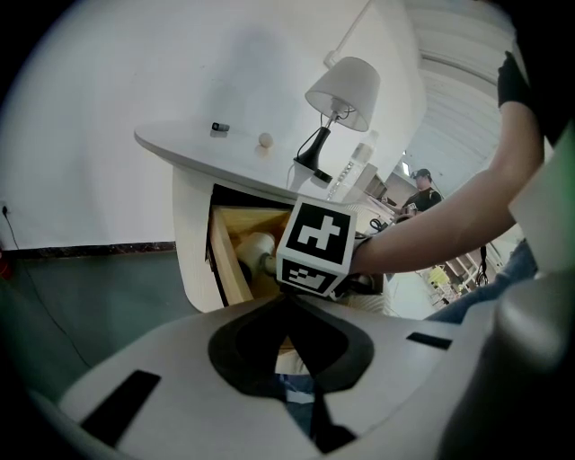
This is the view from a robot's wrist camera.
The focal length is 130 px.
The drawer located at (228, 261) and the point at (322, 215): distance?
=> 0.157 m
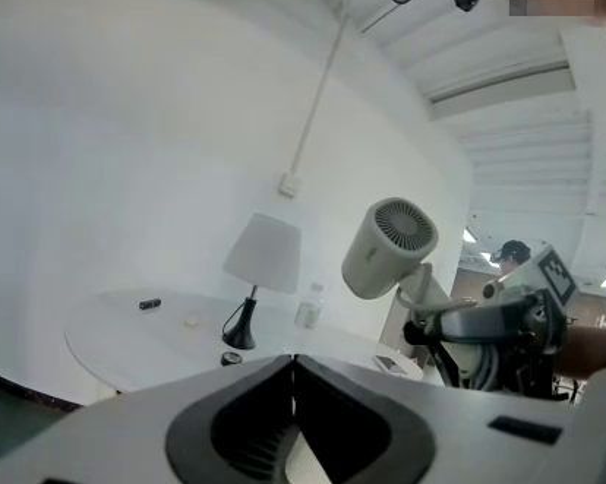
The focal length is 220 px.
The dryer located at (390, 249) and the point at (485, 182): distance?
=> 3.192 m
